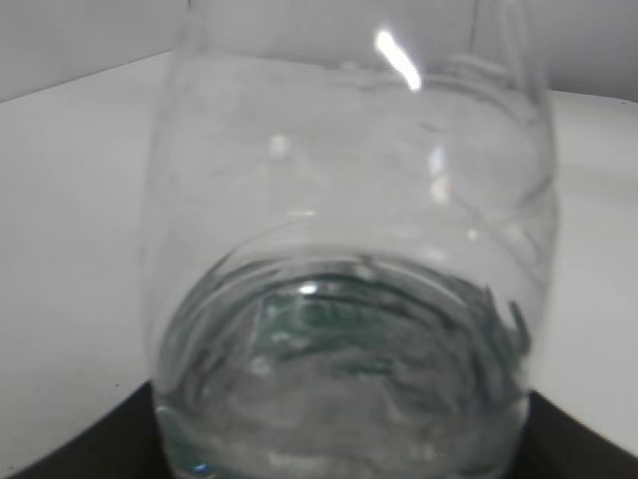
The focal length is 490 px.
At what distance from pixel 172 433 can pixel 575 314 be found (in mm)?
203

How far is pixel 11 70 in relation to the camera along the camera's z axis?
39.7 centimetres

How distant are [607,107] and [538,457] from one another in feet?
1.981

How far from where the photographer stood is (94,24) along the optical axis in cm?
45.8

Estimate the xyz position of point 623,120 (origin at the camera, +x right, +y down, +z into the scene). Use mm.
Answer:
(325, -114, 532)

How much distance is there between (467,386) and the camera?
0.321 feet

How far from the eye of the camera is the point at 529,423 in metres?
0.078

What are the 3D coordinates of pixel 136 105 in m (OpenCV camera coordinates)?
(-0.148, -0.096, 0.392)

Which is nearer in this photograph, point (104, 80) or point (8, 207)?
point (8, 207)

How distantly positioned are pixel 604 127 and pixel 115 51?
493 millimetres

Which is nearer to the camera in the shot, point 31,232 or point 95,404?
point 95,404

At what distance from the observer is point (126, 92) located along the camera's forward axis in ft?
1.346

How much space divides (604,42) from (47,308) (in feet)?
1.863

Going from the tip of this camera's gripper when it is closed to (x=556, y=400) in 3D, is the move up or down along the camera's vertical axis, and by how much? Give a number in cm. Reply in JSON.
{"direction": "down", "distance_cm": 3.2}

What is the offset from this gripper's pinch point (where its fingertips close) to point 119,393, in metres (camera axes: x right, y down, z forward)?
(-0.073, 0.026, 0.053)

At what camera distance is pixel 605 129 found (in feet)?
1.620

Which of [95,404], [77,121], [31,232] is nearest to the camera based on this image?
[95,404]

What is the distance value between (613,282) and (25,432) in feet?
0.883

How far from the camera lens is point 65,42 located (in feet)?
1.429

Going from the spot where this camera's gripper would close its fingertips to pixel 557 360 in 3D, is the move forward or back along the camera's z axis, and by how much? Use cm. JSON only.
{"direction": "forward", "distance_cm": 8.0}

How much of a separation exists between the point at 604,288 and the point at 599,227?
0.233ft

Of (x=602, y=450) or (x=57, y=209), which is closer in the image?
(x=602, y=450)

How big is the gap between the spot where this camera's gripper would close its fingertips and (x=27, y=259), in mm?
172

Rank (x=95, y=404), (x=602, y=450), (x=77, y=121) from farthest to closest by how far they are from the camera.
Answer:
1. (x=77, y=121)
2. (x=95, y=404)
3. (x=602, y=450)

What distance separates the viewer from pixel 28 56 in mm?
408

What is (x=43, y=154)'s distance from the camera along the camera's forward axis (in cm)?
30.6

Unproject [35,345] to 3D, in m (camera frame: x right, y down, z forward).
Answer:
(-0.106, 0.045, 0.183)
